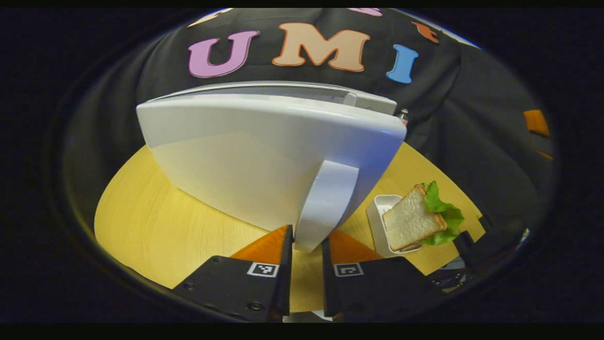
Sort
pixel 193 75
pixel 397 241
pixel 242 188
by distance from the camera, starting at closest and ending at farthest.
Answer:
pixel 242 188 → pixel 397 241 → pixel 193 75

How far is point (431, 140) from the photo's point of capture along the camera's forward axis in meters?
0.641

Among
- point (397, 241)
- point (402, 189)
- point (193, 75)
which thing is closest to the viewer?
point (397, 241)

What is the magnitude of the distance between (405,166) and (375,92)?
14.86 inches

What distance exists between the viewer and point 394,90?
1.716 ft

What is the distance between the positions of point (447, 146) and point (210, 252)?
961mm

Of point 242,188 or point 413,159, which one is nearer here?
point 242,188

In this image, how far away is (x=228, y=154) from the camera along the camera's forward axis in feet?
0.403

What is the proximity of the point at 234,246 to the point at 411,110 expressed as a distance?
0.825 meters

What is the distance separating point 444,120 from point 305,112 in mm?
808

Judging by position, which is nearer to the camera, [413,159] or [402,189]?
[402,189]

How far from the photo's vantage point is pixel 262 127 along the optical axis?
9.4 centimetres

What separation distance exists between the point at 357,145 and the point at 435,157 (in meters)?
0.886

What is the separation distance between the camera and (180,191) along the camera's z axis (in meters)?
0.296

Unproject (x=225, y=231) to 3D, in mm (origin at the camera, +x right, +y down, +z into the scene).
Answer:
(-129, 116, 237)

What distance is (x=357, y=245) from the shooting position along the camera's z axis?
10.0 centimetres

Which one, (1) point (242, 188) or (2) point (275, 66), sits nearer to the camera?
(1) point (242, 188)

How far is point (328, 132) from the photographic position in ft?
0.271

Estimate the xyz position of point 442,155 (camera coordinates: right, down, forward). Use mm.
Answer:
(707, -84, 599)

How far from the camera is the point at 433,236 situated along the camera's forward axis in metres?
0.136

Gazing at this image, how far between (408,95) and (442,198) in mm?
486

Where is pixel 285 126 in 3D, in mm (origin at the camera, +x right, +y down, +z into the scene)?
(-10, -28, 89)

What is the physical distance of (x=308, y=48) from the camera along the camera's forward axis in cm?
41.9
